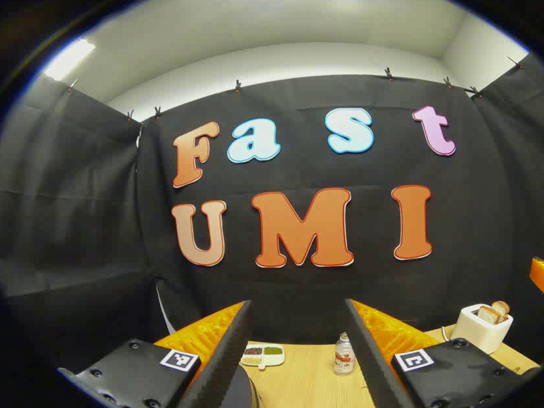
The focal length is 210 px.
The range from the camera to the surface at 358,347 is 0.082m.
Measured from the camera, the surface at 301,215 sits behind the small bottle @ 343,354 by 0.348m.
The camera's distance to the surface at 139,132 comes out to 1.095m.
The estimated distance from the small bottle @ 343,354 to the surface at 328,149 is 0.774m.
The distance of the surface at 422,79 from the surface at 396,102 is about 0.291m.
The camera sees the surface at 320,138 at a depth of 0.765m.
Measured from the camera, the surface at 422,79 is 0.653m away.
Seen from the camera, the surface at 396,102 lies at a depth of 0.688m.
